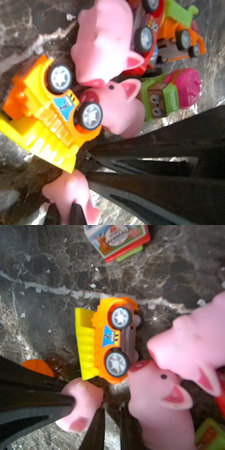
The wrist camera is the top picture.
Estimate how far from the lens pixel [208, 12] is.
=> around 22.3 centimeters
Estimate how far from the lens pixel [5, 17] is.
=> around 7.3 centimeters
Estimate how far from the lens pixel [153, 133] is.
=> around 10.5 centimeters
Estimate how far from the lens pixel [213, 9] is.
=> around 22.9 centimeters
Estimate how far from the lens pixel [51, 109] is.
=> around 6.9 centimeters
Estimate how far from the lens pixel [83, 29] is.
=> around 9.0 centimeters
